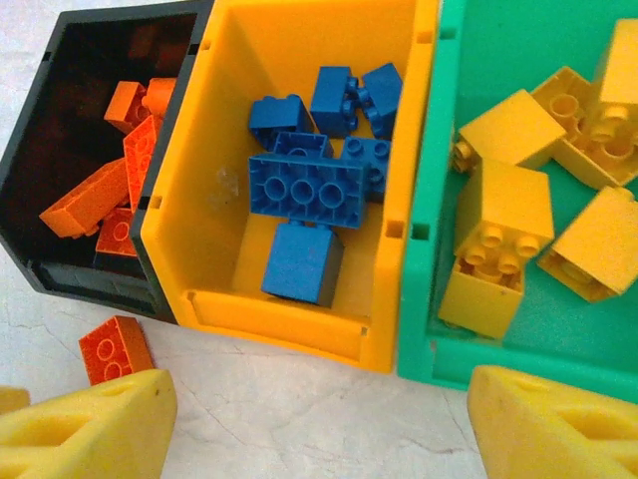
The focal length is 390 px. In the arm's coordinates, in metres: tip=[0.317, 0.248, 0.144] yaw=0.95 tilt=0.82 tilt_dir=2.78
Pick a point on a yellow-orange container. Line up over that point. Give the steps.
Yellow-orange container: pixel (264, 47)
Going straight down, the gripper lands at: (386, 379)
Offset right in the image: about -0.051 m
Offset up in the image: about 0.187 m
Image right, in the arm's axes = (cos(yaw), sin(yaw)) = (cos(0.95), sin(0.95)) = (0.582, 0.813)
Image up, in the arm's axes = (-sin(yaw), cos(yaw)) = (-0.813, 0.582)
Move = offset right * image right + offset up * image up = -0.051 * (0.582, 0.813) + 0.187 * (-0.813, 0.582) = (-0.182, 0.067) m
Goal = tip + move = (0.317, 0.248) + (-0.182, 0.067) = (0.135, 0.315) m
Distance to move = sqrt((-0.182)^2 + 0.067^2) = 0.194 m
Lined up before moving (within 0.02 m)? 0.194 >= 0.02, so no
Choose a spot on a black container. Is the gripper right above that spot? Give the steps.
Black container: pixel (63, 140)
Going straight down, the gripper lands at: (386, 379)
Offset right in the image: about -0.195 m
Offset up in the image: about 0.152 m
Image right, in the arm's axes = (cos(yaw), sin(yaw)) = (cos(0.95), sin(0.95)) = (0.582, 0.813)
Image up, in the arm's axes = (-sin(yaw), cos(yaw)) = (-0.813, 0.582)
Move = offset right * image right + offset up * image up = -0.195 * (0.582, 0.813) + 0.152 * (-0.813, 0.582) = (-0.237, -0.070) m
Goal = tip + move = (0.317, 0.248) + (-0.237, -0.070) = (0.080, 0.178) m
Distance to move = sqrt((-0.237)^2 + (-0.070)^2) = 0.247 m
Lined up (within 0.02 m)? 0.247 >= 0.02, so no
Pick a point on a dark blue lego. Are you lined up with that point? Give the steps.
Dark blue lego: pixel (304, 259)
Going straight down, the gripper lands at: (386, 379)
Offset right in the image: about -0.033 m
Offset up in the image: about 0.060 m
Image right, in the arm's axes = (cos(yaw), sin(yaw)) = (cos(0.95), sin(0.95)) = (0.582, 0.813)
Image up, in the arm's axes = (-sin(yaw), cos(yaw)) = (-0.813, 0.582)
Move = offset right * image right + offset up * image up = -0.033 * (0.582, 0.813) + 0.060 * (-0.813, 0.582) = (-0.068, 0.008) m
Goal = tip + move = (0.317, 0.248) + (-0.068, 0.008) = (0.249, 0.256) m
Distance to move = sqrt((-0.068)^2 + 0.008^2) = 0.068 m
Lined up (within 0.02 m)? 0.068 >= 0.02, so no
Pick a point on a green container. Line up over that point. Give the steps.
Green container: pixel (499, 47)
Going straight down, the gripper lands at: (386, 379)
Offset right in the image: about 0.074 m
Offset up in the image: about 0.158 m
Image right, in the arm's axes = (cos(yaw), sin(yaw)) = (cos(0.95), sin(0.95)) = (0.582, 0.813)
Image up, in the arm's axes = (-sin(yaw), cos(yaw)) = (-0.813, 0.582)
Move = offset right * image right + offset up * image up = 0.074 * (0.582, 0.813) + 0.158 * (-0.813, 0.582) = (-0.085, 0.152) m
Goal = tip + move = (0.317, 0.248) + (-0.085, 0.152) = (0.232, 0.400) m
Distance to move = sqrt((-0.085)^2 + 0.152^2) = 0.174 m
Lined up before moving (within 0.02 m)? 0.174 >= 0.02, so no
